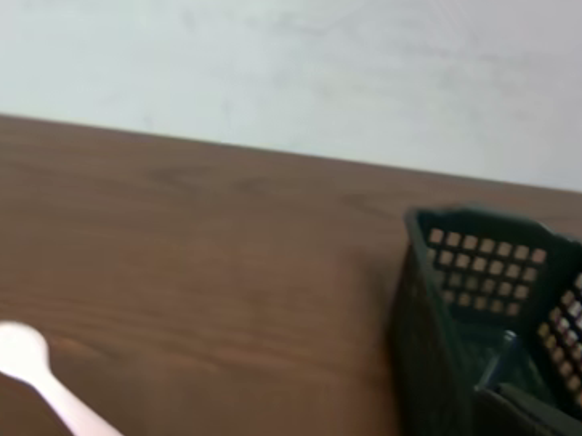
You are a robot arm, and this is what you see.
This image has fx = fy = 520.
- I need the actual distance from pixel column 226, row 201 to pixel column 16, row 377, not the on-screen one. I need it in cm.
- 26.6 cm.
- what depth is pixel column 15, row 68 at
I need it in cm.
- 54.0 cm.
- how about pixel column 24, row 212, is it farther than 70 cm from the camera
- No.
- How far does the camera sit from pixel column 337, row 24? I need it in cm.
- 55.6 cm.
